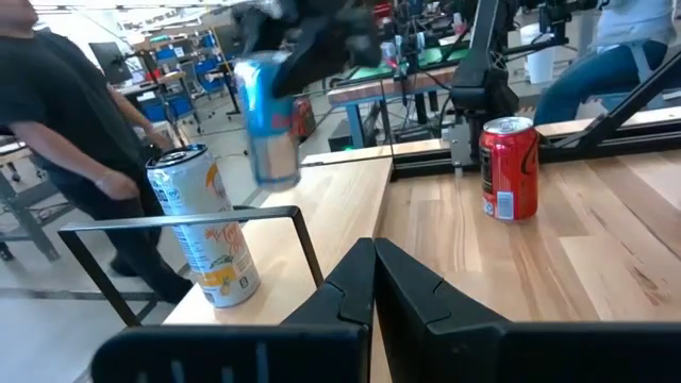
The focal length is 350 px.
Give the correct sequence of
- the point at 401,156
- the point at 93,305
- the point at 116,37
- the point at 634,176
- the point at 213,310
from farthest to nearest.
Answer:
1. the point at 116,37
2. the point at 93,305
3. the point at 401,156
4. the point at 634,176
5. the point at 213,310

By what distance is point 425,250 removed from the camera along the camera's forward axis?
430 millimetres

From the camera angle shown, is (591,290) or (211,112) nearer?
(591,290)

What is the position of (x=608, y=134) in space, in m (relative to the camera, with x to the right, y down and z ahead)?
(0.404, -0.092, 0.520)

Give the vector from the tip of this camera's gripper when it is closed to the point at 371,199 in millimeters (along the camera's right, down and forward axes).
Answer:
(31, -12, 381)

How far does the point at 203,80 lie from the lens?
4.517 meters

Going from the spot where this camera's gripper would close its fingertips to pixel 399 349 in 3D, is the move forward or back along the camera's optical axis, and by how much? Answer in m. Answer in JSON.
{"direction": "back", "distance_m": 0.033}

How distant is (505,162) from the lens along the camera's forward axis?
15.61 inches

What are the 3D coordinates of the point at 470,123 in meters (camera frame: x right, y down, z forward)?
(0.214, -0.118, 0.576)

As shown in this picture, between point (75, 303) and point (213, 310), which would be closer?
point (213, 310)

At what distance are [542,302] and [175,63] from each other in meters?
4.834

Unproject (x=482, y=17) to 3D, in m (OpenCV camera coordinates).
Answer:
(0.213, -0.270, 0.522)

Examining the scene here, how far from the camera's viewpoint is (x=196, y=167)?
0.966 feet

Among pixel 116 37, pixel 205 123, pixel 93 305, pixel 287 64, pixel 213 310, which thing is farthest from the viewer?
pixel 205 123

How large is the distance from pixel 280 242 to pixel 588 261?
1.131ft

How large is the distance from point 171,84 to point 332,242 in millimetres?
4681

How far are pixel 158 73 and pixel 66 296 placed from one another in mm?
2858

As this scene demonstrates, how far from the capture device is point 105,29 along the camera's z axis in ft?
12.521

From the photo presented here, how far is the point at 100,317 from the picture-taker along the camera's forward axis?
1868 millimetres

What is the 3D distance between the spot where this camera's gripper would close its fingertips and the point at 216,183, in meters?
0.244

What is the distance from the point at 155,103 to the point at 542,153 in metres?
4.474

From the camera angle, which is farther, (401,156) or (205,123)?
(205,123)

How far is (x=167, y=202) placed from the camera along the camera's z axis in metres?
0.299

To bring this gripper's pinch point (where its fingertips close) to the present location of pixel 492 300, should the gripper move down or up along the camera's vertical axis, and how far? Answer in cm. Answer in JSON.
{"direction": "down", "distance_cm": 8.5}

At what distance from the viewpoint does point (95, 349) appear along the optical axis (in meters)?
1.639

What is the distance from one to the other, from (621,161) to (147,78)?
180.80 inches

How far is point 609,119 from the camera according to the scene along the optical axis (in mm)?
512
